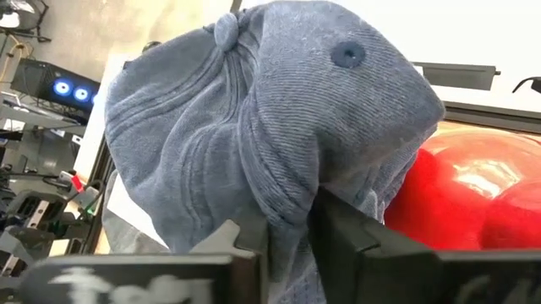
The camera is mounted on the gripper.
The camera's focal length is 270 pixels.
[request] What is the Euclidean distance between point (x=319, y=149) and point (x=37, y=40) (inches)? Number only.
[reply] 156.1
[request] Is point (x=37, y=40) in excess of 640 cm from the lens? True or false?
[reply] False
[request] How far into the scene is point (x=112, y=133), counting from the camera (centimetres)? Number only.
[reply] 12.4
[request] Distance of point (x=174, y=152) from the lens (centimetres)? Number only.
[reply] 11.2
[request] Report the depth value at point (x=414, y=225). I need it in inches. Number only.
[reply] 7.1
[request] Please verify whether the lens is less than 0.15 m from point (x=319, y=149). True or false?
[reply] True
